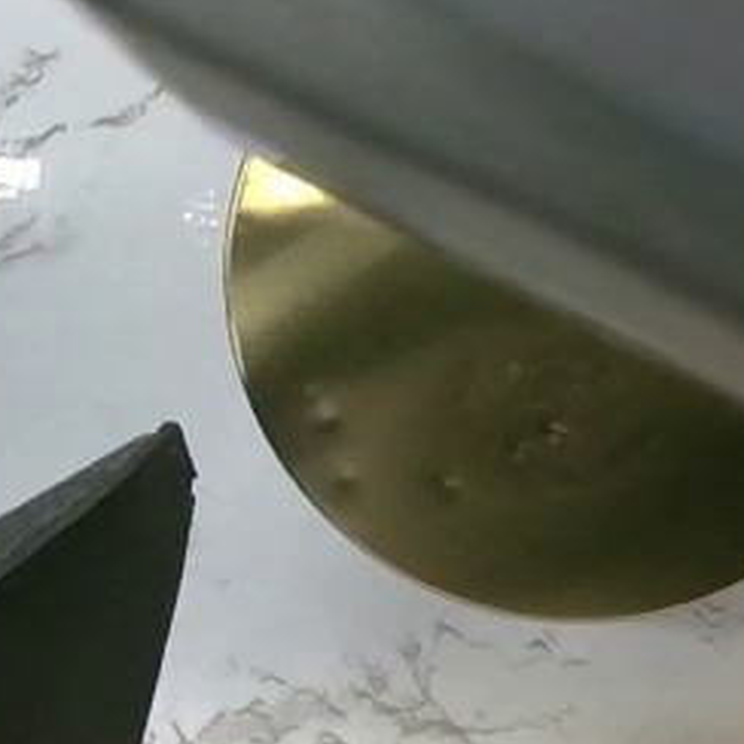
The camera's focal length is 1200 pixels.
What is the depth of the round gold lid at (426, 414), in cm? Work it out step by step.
Real size: about 6.8 cm
Opposite edges: (231, 313), (743, 578)
Size in the image = sqrt((743 - 231)^2 + (578 - 313)^2) = 577 px
Depth = focal length * real size / size in the image = 1200 * 6.8 / 577 = 14.1 cm
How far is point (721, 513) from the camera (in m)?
0.14
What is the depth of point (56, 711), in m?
0.11
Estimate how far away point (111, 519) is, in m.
0.12
